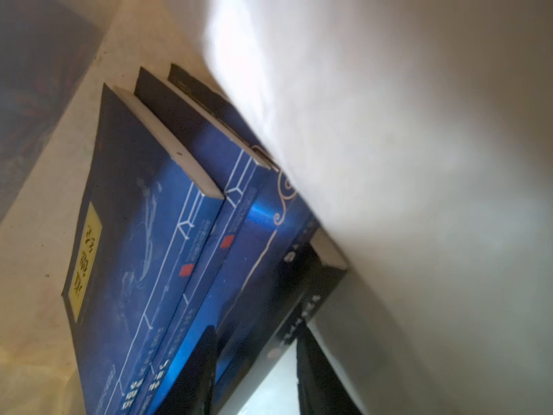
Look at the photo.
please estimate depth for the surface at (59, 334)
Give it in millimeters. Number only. 185
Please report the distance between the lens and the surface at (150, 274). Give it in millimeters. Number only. 99
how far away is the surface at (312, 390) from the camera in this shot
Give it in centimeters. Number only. 7.1
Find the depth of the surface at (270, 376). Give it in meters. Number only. 0.092
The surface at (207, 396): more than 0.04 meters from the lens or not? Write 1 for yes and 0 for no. 1
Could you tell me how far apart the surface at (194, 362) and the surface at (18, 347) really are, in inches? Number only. 8.4
